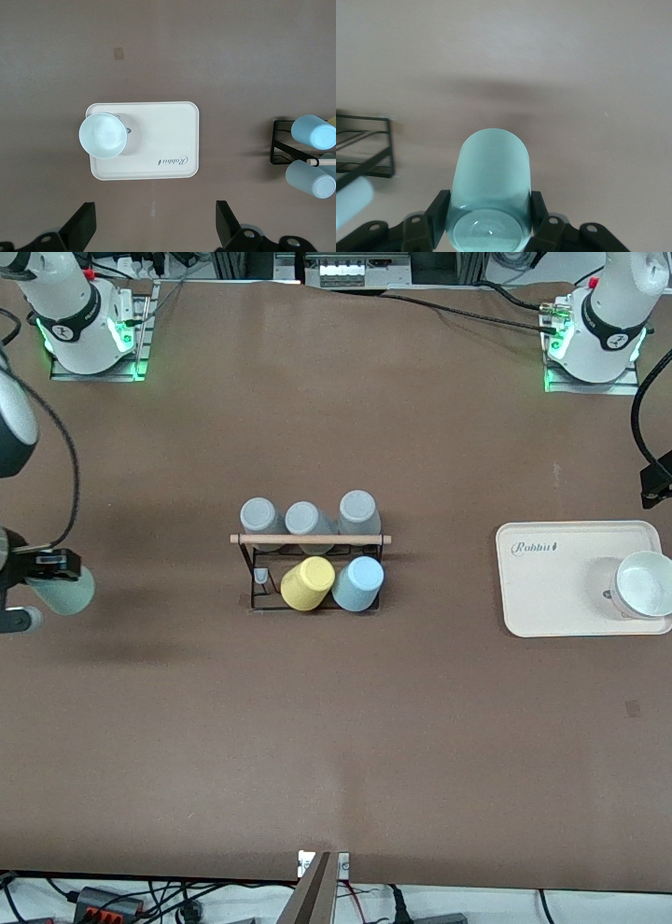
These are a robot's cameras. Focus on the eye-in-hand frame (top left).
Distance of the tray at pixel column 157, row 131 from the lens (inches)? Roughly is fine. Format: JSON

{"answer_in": 22}

